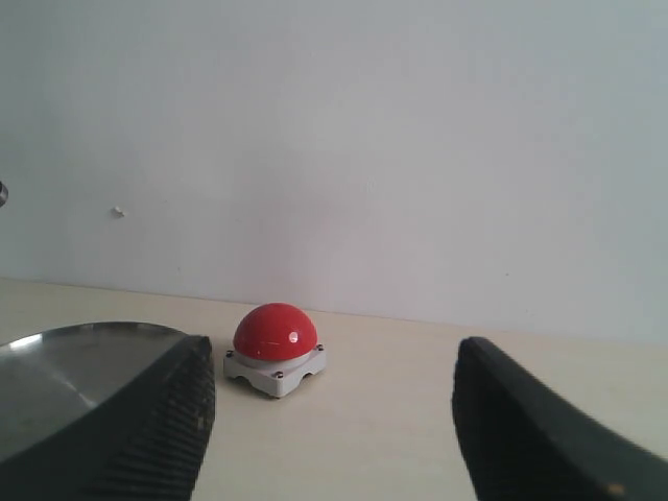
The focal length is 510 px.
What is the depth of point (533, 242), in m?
0.642
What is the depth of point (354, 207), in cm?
67.4
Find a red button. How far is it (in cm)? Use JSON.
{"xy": [277, 331], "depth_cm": 52.7}
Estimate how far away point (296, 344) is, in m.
0.527
